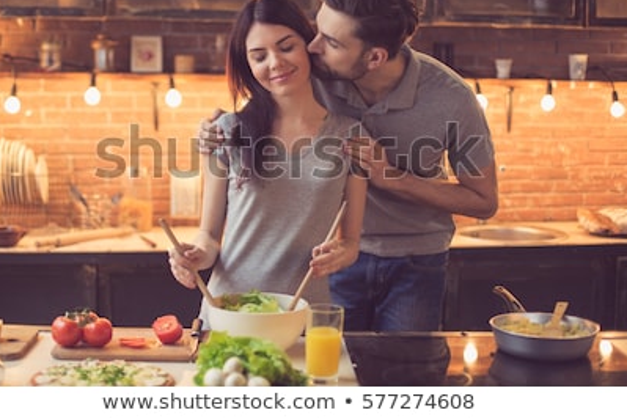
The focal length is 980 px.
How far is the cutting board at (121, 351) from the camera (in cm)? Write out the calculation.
Endpoints: (54, 344), (197, 348)
Real span ~ 29.9 cm
Span in the image = sqrt((197 - 54)**2 + (348 - 344)**2) = 143 px
Depth = focal length * real span / span in the image = 980 * 29.9 / 143 = 204.9 cm
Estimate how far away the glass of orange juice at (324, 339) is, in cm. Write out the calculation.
Endpoints: (326, 304), (321, 384)
Real span ~ 15.6 cm
Span in the image = sqrt((326 - 321)**2 + (384 - 304)**2) = 80 px
Depth = focal length * real span / span in the image = 980 * 15.6 / 80 = 191.1 cm
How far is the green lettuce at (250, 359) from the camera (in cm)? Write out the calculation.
Endpoints: (194, 375), (307, 376)
Real span ~ 20.7 cm
Span in the image = sqrt((307 - 194)**2 + (376 - 375)**2) = 113 px
Depth = focal length * real span / span in the image = 980 * 20.7 / 113 = 179.5 cm
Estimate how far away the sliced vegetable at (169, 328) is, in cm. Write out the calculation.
Endpoints: (152, 329), (183, 329)
Real span ~ 6.6 cm
Span in the image = 183 - 152 = 31 px
Depth = focal length * real span / span in the image = 980 * 6.6 / 31 = 208.6 cm
